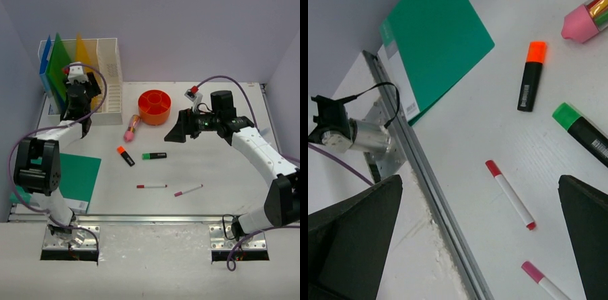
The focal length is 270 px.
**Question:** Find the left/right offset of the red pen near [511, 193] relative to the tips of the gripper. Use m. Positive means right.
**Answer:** +0.045

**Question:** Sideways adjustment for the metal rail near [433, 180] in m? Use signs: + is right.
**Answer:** -0.089

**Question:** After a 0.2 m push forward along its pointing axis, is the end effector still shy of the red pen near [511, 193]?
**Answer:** No.

